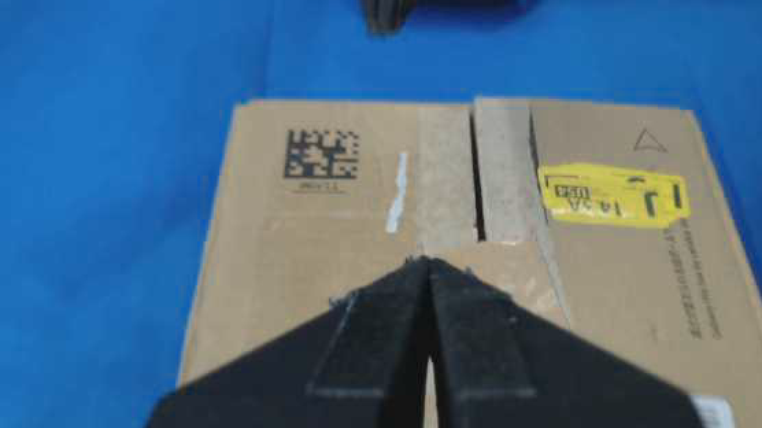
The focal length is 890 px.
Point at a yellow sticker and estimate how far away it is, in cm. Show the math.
Position in the image: (595, 194)
Opposite edges: (541, 190), (688, 200)
Span in pixels = √((688 − 541)² + (200 − 190)²) = 147 px
True span ≈ 6.2 cm
Depth = focal length × true span ÷ span in pixels = 890 × 6.2 ÷ 147 = 37.5 cm
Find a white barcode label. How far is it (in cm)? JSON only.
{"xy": [717, 416], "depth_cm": 29.8}
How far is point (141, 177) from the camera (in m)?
0.513
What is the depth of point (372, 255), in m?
0.336
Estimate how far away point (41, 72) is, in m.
0.571
